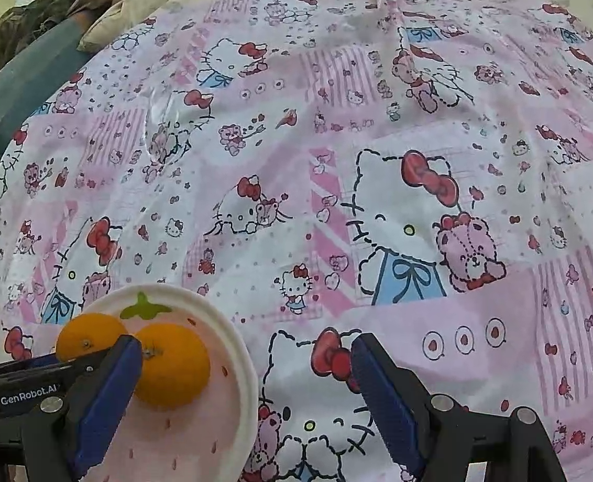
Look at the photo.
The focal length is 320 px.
Q1. distance camera the spot at [415, 38]
Options: 16.9 centimetres | 34.5 centimetres
A1. 34.5 centimetres

Q2. depth from camera for the spot at [115, 153]
Options: 70.1 centimetres | 37.2 centimetres
A2. 37.2 centimetres

Q3. How distant is the spot at [415, 38] from the spot at [287, 224]?
Options: 31.5 centimetres | 50.9 centimetres | 82.4 centimetres
A3. 31.5 centimetres

Q4. Can you tell me whether the spot at [116, 473] or the spot at [451, 58] is closer to the camera?
Options: the spot at [451, 58] | the spot at [116, 473]
A4. the spot at [116, 473]

Q5. The spot at [287, 224] — depth?
Options: 26.6 centimetres | 16.0 centimetres | 44.4 centimetres | 9.6 centimetres
A5. 26.6 centimetres

Q6. Which is farther from the spot the photo was taken from, the spot at [252, 337] or the spot at [200, 132]?
Options: the spot at [252, 337] | the spot at [200, 132]
A6. the spot at [200, 132]

